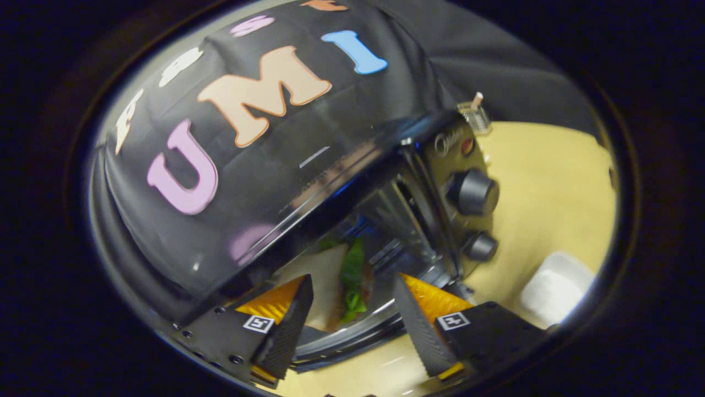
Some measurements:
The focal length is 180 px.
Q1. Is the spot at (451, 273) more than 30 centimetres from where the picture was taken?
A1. no

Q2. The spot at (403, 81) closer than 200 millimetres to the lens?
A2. no

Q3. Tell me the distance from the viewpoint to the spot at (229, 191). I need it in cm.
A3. The spot at (229, 191) sits about 45.2 centimetres away.

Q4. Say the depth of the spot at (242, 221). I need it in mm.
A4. Around 497 millimetres.

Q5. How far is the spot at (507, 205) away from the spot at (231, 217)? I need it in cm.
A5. Straight line: 68.9 centimetres.

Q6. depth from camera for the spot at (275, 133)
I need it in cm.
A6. 44.4 centimetres or so.

